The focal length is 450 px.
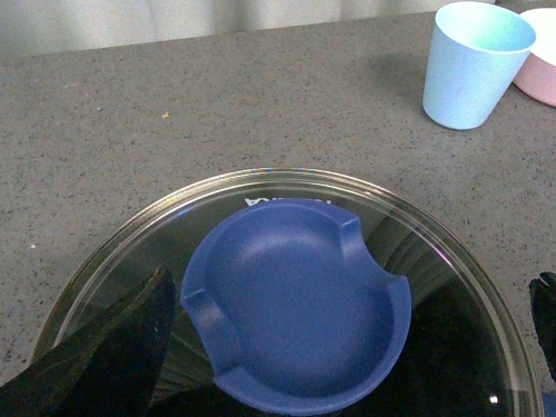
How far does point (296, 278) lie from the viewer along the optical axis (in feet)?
0.404

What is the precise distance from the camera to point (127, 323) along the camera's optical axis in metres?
0.083

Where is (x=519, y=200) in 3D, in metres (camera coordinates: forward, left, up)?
(0.316, -0.179, 0.006)

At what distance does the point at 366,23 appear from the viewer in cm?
49.2

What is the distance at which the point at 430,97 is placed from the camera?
0.362 meters

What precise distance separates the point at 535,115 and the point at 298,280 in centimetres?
36.5

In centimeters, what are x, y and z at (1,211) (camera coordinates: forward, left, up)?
(30.1, 18.0, -0.2)

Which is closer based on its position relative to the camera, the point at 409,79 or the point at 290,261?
the point at 290,261

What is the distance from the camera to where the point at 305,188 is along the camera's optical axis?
198mm

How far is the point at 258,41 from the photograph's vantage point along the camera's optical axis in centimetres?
45.5

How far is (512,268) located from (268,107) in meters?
0.228

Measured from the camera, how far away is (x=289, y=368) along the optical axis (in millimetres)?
106

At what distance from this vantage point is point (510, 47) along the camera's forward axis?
1.114ft

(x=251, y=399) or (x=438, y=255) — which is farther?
(x=438, y=255)

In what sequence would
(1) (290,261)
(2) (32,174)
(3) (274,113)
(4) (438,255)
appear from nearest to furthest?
(1) (290,261), (4) (438,255), (2) (32,174), (3) (274,113)

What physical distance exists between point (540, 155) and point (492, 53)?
10.7cm

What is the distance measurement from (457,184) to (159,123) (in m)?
0.239

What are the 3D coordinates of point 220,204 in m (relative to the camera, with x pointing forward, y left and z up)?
(0.194, 0.024, 0.002)

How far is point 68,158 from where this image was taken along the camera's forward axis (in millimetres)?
335

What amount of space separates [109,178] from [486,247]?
26.5 centimetres

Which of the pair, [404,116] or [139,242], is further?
[404,116]

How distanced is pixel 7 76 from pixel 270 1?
25.7 centimetres

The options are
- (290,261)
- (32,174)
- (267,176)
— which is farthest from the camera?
(32,174)
